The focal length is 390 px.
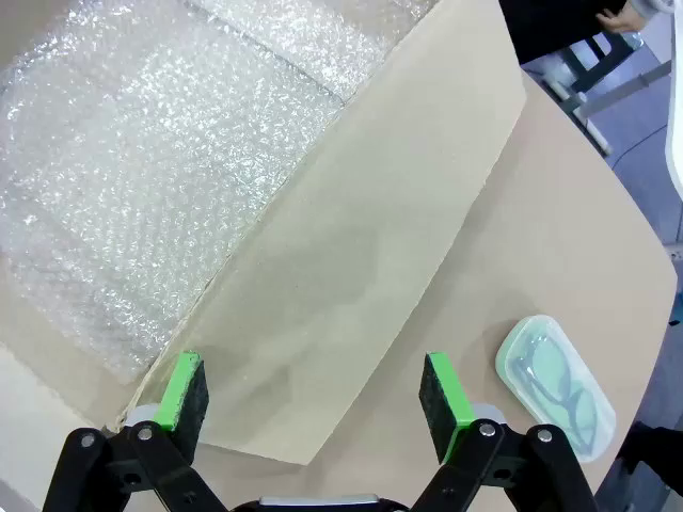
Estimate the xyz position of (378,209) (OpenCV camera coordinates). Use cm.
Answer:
(1.8, -2.7, 19.0)

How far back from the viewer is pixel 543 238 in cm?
30.3

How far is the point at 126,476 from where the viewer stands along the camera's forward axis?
0.269 feet

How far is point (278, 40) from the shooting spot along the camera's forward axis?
0.250 metres

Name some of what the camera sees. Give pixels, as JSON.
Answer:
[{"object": "mint-green glasses case", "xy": [555, 385]}]

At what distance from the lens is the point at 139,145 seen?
22.4 cm

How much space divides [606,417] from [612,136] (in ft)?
6.262

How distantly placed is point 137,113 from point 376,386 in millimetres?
250

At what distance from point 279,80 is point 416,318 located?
0.194 metres

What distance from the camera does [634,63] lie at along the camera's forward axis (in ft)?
5.781

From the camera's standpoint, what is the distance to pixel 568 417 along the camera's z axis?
0.264m

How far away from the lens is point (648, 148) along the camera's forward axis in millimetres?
1667

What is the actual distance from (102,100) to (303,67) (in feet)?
0.484

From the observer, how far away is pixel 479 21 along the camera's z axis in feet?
0.687

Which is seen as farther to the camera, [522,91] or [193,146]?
[522,91]

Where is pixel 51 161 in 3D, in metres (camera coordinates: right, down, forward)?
(-0.202, -0.071, 0.208)

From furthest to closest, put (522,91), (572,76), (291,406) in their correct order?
1. (572,76)
2. (522,91)
3. (291,406)

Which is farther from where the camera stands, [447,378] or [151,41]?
[151,41]
